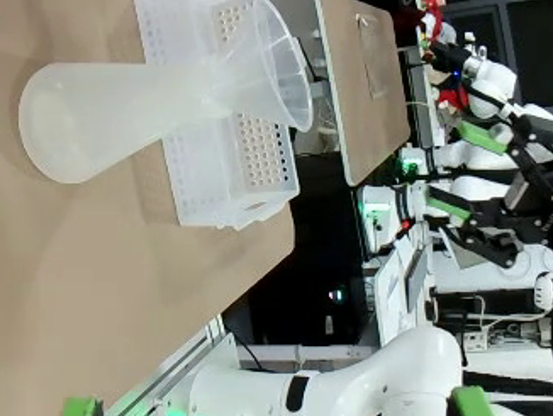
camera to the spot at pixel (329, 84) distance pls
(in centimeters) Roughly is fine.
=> 176 cm
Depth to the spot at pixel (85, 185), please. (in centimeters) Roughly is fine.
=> 54 cm
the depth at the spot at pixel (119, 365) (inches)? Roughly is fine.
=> 22 in
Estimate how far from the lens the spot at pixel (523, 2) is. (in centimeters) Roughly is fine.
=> 412 cm
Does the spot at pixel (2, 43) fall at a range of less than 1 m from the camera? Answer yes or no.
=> yes
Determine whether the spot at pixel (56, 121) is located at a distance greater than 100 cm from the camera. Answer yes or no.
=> no
